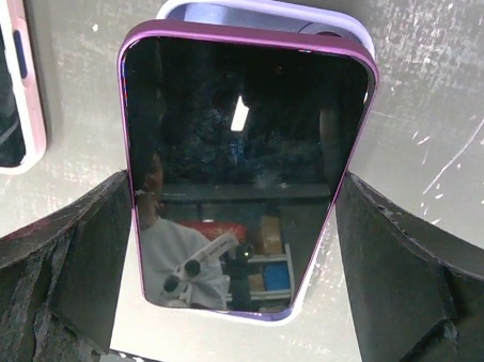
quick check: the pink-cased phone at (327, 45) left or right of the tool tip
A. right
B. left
A
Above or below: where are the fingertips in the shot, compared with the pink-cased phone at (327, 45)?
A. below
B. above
A
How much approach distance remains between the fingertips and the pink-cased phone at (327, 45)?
7mm.
